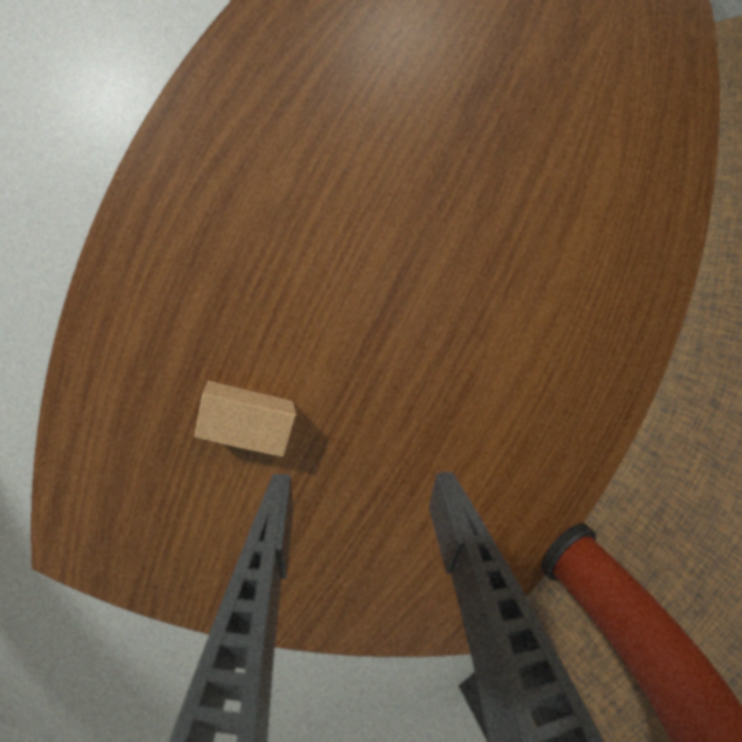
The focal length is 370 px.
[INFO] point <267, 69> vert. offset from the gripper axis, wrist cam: 184 mm up.
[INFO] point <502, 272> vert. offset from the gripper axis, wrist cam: 32 mm up.
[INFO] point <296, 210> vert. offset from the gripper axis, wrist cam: 76 mm up.
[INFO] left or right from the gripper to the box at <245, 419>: Left.
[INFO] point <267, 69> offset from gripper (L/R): 55 mm to the left.
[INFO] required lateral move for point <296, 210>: Left.
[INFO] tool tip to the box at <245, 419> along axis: 116 mm.
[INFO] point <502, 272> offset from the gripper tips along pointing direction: 196 mm.
